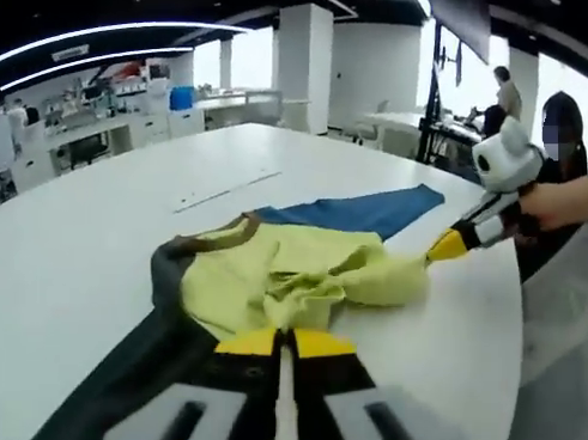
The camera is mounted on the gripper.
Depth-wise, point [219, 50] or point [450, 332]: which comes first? Point [450, 332].
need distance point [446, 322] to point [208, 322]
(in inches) 10.4 inches.
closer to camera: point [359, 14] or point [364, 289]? Point [364, 289].
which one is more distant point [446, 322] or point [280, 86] Point [280, 86].
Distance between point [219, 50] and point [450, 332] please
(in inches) 286.4 inches.
